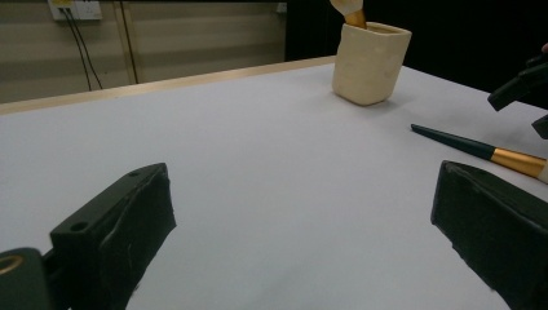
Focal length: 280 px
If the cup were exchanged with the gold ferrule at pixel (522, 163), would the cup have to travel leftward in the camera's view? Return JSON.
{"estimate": "no"}
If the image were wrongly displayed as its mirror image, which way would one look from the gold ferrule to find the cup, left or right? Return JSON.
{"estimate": "right"}
